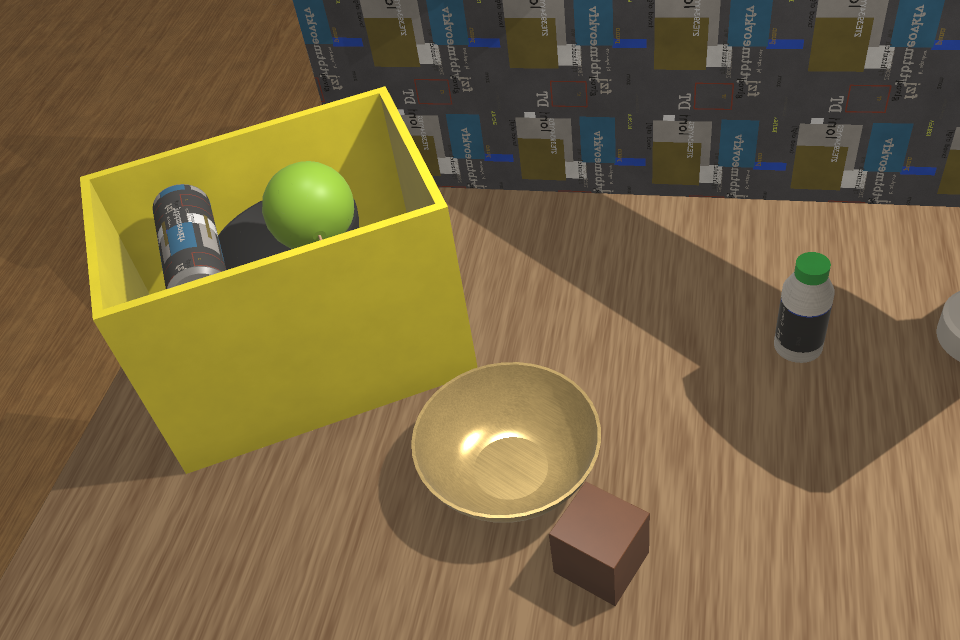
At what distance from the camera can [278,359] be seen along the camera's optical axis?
87.2cm

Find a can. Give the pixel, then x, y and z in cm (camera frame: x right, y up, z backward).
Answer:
(186, 235), at (-25.7, 7.4, -85.2)

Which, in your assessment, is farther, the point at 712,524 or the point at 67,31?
the point at 67,31

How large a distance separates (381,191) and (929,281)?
1.872 ft

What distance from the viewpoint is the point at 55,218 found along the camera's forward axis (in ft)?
8.80

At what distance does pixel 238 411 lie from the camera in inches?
35.45

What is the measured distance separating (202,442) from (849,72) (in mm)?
989

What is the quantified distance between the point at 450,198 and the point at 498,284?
0.16 m

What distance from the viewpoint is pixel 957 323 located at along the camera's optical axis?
2.967 ft

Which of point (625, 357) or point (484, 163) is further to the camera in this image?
point (484, 163)

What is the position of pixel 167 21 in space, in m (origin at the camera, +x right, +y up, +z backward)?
(-1.081, 1.033, -3.363)

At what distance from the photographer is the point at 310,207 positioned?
0.85 meters

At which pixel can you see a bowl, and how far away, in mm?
(506, 441), 912 mm

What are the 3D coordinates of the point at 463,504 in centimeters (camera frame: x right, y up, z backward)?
(-1.4, -16.2, -85.2)

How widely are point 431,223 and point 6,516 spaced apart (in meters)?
1.60

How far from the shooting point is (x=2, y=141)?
9.760 ft

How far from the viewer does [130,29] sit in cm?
335.6

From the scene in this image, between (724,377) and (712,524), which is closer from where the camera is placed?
(712,524)

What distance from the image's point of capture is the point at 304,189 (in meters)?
0.85
